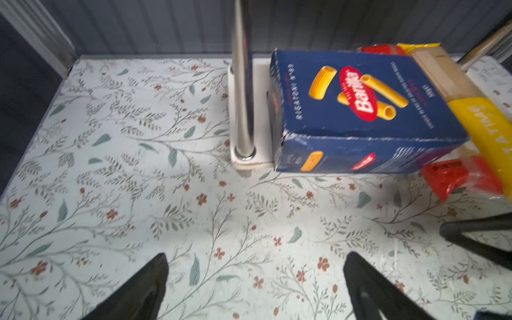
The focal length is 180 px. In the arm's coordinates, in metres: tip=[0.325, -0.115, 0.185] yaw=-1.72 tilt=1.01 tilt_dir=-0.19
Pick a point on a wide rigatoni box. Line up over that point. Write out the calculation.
Wide rigatoni box: pixel (360, 111)
Spot straight below the gripper: (247, 271)
Error right in the picture ≈ 0.121 m
Error up in the picture ≈ 0.141 m
Picture right, in the arm's axes = (cos(yaw), sin(yaw)) = (cos(-1.72), sin(-1.72)) = (-0.149, -0.989)
Picture up, in the arm's axes = (-sin(yaw), cos(yaw)) = (0.989, -0.149)
Move = error right · picture right + error up · picture up = 0.121 · (-0.149, -0.989) + 0.141 · (0.989, -0.149) = (0.121, -0.141) m
New position = tip + move = (0.325, -0.115) + (0.121, -0.141) = (0.446, -0.256) m
Length of the move = √(0.121² + (-0.141)²) = 0.186 m
Lined up before the move (within 0.02 m)? 0.186 ≥ 0.02, so no
